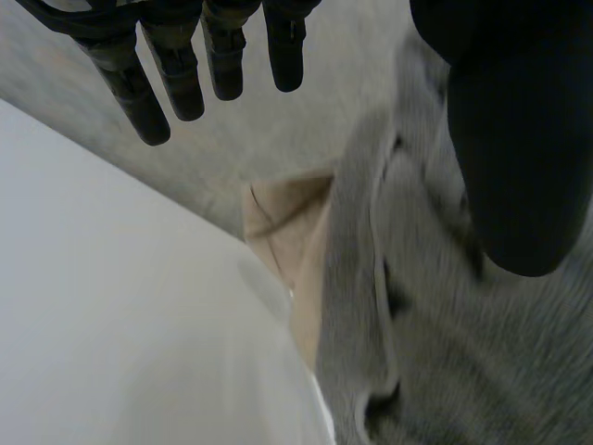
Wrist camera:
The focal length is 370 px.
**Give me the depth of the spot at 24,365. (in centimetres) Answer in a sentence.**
The distance from the camera to the spot at 24,365 is 26.7 centimeters.

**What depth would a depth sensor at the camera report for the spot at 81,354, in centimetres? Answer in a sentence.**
In camera coordinates, the spot at 81,354 has a depth of 29.9 centimeters.

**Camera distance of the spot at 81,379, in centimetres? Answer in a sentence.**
From where the picture was taken, the spot at 81,379 is about 28.5 centimeters away.

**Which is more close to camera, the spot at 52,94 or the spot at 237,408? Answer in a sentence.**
In the depth comparison of the spot at 52,94 and the spot at 237,408, the closer one is the spot at 237,408.

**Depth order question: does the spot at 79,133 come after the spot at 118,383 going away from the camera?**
Yes.

